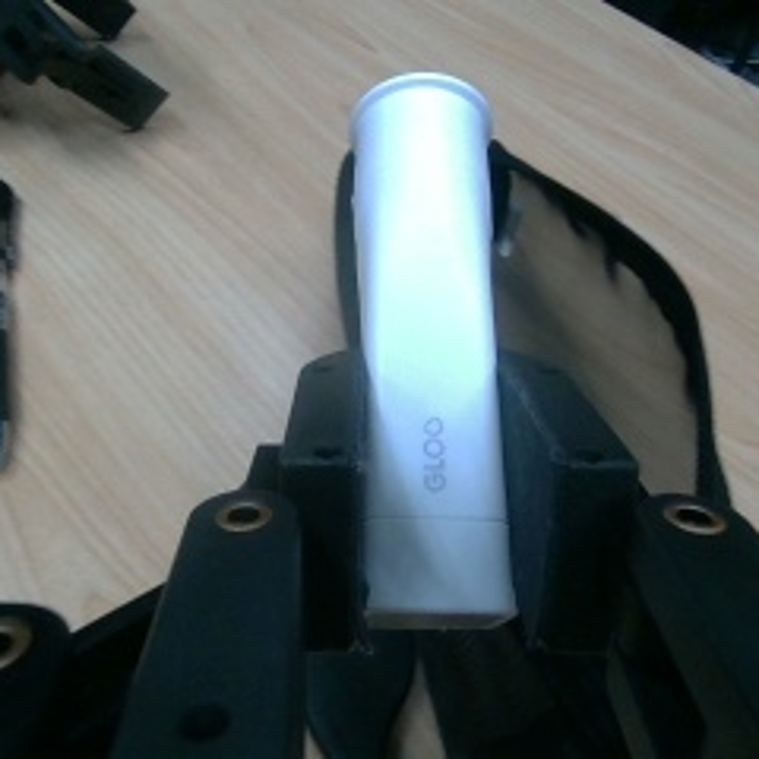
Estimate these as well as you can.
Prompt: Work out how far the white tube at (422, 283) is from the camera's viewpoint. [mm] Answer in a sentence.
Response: The image puts the white tube at (422, 283) at a depth of 114mm.

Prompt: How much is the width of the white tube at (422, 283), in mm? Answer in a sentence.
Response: Width-wise, the white tube at (422, 283) comes in at 21mm.

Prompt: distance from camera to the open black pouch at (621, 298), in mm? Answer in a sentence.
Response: From the look of it, the open black pouch at (621, 298) is 211mm from the camera.

